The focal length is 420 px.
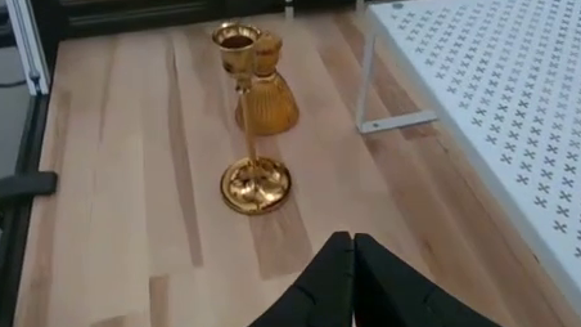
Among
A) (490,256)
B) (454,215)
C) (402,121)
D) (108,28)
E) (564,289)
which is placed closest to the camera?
(564,289)

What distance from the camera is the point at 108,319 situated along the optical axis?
1.027 feet

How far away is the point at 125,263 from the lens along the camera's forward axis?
0.345 m

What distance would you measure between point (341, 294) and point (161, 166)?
1.223 feet

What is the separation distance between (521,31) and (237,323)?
0.312m

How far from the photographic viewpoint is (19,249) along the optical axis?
0.357 meters

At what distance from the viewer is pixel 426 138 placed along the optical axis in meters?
0.434

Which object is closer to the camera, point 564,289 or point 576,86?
point 564,289

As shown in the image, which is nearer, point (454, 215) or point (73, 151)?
point (454, 215)

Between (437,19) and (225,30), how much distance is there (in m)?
0.169

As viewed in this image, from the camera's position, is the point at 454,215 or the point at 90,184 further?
the point at 90,184

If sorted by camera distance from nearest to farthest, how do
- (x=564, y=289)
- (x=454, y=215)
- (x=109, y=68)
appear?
(x=564, y=289) → (x=454, y=215) → (x=109, y=68)

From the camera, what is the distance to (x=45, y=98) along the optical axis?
1.608 ft

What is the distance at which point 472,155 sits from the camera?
23.8 centimetres

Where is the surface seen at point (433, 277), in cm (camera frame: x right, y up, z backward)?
(11.6, -9.2, -32.7)

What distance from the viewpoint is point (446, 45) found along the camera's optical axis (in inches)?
12.01

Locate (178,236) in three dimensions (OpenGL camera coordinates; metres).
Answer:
(-0.096, -0.063, -0.361)

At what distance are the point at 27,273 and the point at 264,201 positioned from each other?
0.198 m

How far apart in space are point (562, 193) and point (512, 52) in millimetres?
132

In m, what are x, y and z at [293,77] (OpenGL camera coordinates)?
(0.005, 0.103, -0.508)

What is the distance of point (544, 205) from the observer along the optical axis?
8.13 inches

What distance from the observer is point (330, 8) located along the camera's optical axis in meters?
0.618

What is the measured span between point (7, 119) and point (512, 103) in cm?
49.9
